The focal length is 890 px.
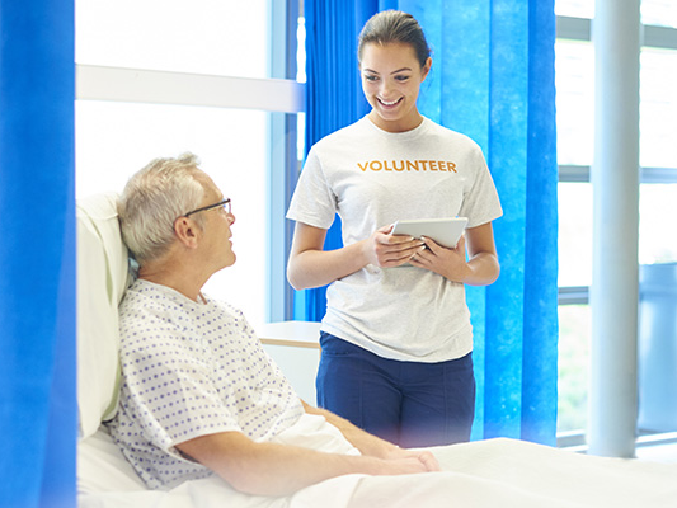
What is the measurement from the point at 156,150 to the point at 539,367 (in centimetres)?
156

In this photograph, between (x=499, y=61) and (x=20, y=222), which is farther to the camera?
(x=499, y=61)

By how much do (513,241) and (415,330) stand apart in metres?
1.38

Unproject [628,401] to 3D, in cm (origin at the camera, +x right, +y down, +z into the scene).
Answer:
(116, 59, 362)

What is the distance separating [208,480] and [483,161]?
3.43ft

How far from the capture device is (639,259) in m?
3.69

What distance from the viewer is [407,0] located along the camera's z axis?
3017mm

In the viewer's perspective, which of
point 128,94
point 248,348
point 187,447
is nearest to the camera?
point 187,447

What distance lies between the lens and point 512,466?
1.64m

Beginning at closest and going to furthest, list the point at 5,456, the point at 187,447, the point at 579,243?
the point at 5,456, the point at 187,447, the point at 579,243

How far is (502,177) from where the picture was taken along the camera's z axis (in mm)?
3187

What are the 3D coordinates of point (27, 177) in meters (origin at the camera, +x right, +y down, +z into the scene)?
(-0.38, -0.09, 1.08)

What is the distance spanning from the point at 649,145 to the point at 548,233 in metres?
1.14

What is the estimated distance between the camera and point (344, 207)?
1.98m

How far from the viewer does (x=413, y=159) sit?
1.97 metres

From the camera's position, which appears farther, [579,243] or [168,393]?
[579,243]

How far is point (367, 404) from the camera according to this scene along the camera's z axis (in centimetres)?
189

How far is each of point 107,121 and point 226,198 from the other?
146cm

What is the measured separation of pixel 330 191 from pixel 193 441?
803mm

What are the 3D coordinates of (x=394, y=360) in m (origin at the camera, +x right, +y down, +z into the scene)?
(0.12, 0.22, 1.90)

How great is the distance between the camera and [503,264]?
3199mm

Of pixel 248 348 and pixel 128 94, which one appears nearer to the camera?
pixel 248 348

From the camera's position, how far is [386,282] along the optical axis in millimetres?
1934
